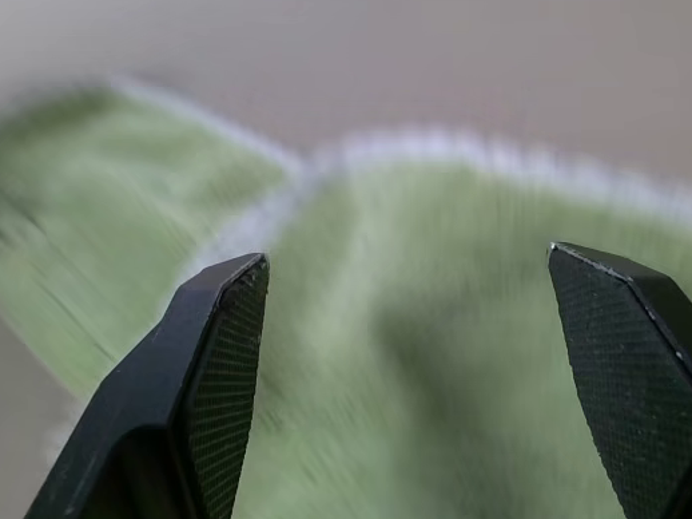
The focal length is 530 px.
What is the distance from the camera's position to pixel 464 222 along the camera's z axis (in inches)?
5.44

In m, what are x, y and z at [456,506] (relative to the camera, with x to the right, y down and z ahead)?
(0.023, 0.051, 0.110)

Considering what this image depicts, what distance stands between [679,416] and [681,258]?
0.069 meters

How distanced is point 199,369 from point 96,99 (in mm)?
242

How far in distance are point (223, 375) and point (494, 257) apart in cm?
8.1

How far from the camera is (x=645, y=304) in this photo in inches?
2.74

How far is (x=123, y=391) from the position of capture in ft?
0.205

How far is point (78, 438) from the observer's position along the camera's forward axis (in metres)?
0.058

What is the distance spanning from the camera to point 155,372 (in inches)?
2.53

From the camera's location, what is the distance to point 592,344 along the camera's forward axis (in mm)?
84

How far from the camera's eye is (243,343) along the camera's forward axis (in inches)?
3.30

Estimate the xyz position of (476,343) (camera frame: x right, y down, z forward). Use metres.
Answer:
(0.031, 0.020, 0.125)

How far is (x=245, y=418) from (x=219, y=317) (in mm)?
21

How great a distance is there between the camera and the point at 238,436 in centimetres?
8.1

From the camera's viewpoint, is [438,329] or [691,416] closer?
[691,416]

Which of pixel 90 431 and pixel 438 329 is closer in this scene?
pixel 90 431

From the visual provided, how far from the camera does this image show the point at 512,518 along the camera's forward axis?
0.348ft

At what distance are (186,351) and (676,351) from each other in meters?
0.060

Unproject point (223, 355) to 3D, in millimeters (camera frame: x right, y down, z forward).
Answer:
(-17, 13, 73)
